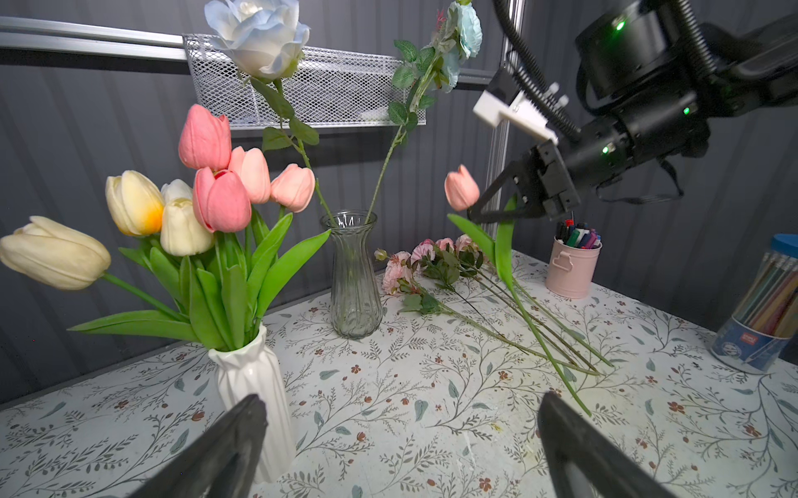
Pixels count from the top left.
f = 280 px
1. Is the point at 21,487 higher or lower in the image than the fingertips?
The point at 21,487 is lower in the image.
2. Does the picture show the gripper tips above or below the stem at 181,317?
The gripper tips appear below the stem at 181,317 in the picture.
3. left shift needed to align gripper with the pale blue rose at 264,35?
Yes.
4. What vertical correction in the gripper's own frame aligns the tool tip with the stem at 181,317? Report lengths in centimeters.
The gripper's vertical error to the stem at 181,317, expressed in its own frame, is 6.5 cm down.
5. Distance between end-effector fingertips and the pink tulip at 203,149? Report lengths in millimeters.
The distance from the fingertips to the pink tulip at 203,149 is 223 mm.
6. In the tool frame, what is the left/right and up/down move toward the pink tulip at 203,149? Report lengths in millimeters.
The sideways and vertical offset from the gripper's axis to the pink tulip at 203,149 is 148 mm left and 55 mm up.
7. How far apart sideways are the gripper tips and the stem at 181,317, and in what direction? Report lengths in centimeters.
The left-right offset of the stem at 181,317 with respect to the end effector is 18.1 cm left.
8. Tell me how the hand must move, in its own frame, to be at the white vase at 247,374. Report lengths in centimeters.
The fingertips will meet the white vase at 247,374 after a gripper-frame move of 14.5 cm left, 13.5 cm down and 12.6 cm forward.
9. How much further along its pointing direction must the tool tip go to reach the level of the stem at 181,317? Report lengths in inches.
In the gripper's forward direction, the gap from the tips to the stem at 181,317 measures 4.8 in.
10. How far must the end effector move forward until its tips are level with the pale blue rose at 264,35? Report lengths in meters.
The pale blue rose at 264,35 lies ahead of the gripper tips, along the gripper axis, by 0.198 m.
